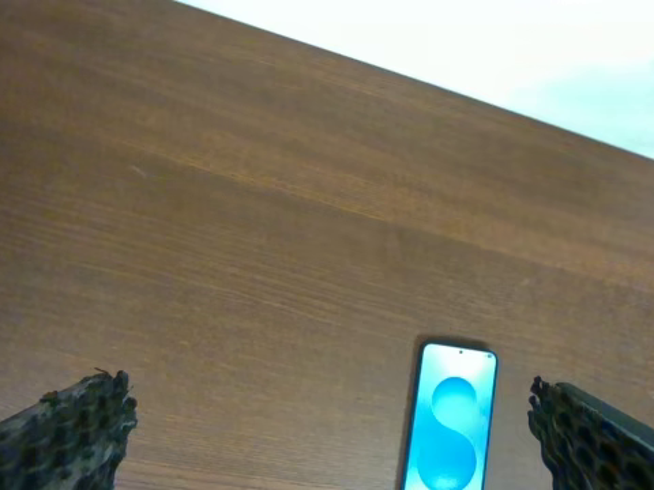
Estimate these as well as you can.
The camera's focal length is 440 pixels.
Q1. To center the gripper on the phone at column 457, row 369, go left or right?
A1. From what I can see, right.

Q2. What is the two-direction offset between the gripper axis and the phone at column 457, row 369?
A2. It's 0.107 m to the right and 0.211 m down.

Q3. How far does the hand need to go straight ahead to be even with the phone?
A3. 0.248 m more.

